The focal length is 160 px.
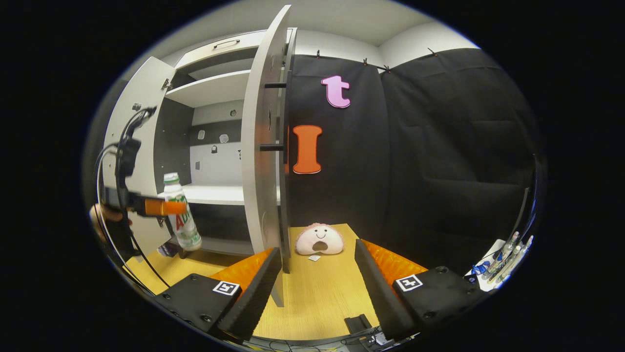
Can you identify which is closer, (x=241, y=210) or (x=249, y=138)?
(x=249, y=138)

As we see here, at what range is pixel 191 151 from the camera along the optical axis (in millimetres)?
611

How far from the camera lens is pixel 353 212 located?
3.327ft

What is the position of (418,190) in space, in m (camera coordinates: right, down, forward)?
(0.643, 0.073, 0.796)

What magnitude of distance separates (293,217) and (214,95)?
2.957 feet

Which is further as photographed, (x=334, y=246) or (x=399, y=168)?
(x=399, y=168)

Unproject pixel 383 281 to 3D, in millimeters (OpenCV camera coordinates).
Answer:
(43, 71, 70)

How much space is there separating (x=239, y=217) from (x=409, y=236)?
3.458 ft

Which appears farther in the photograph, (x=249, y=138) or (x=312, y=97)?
(x=312, y=97)

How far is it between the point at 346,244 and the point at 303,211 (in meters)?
0.357

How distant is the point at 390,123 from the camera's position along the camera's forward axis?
0.944 metres

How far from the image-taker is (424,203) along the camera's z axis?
29.73 inches

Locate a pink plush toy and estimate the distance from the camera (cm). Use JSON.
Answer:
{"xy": [320, 239], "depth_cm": 64.1}

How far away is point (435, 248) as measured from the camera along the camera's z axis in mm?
640

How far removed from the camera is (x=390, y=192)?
0.991 m

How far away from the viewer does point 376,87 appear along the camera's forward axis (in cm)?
90.9

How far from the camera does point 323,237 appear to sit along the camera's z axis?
642 millimetres

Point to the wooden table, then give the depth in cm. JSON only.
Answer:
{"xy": [312, 298], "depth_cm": 38.9}

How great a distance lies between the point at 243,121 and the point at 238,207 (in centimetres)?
72.5

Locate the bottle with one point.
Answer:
(183, 220)
